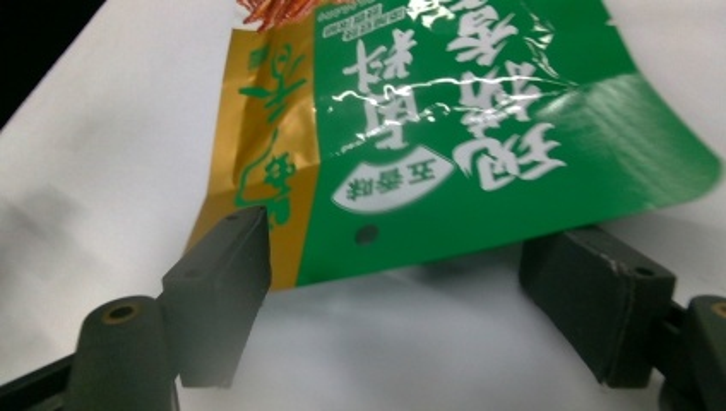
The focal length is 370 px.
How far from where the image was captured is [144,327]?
0.199 feet

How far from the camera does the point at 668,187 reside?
0.093 m

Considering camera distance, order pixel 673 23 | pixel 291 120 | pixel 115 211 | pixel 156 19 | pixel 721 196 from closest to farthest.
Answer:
pixel 721 196 → pixel 673 23 → pixel 291 120 → pixel 115 211 → pixel 156 19

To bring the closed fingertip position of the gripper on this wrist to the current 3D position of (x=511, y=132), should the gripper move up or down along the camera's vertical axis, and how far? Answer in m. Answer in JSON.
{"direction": "up", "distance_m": 0.029}

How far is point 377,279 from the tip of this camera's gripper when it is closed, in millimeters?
22

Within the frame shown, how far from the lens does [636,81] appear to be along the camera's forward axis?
0.108m

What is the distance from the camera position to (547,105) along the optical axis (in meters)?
0.116

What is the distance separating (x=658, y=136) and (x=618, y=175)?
0.051ft

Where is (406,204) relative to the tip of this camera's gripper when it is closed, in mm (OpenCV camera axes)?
(6, -7, 9)

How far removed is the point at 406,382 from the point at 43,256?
0.231m

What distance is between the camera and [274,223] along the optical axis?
136 millimetres

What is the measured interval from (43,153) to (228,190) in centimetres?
21.0

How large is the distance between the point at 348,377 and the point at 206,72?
7.45 inches

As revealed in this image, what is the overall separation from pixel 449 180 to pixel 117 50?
295 mm

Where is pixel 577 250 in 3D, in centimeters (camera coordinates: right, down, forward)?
(4.2, 0.9, 7.3)

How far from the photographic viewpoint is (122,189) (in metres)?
0.210

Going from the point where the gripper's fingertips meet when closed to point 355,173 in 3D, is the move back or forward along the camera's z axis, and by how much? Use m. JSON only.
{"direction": "forward", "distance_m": 0.023}

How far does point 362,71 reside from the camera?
148mm

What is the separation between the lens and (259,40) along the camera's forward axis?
198mm

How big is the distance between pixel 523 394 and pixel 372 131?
0.313 feet

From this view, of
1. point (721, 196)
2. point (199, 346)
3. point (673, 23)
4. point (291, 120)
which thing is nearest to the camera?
point (199, 346)

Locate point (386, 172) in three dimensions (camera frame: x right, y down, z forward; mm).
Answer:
(8, -12, 131)

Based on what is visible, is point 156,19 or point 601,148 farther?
point 156,19

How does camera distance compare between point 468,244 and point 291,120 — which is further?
point 291,120

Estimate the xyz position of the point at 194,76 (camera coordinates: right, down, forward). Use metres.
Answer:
(-0.101, -0.078, 0.223)

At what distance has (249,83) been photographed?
0.185 meters
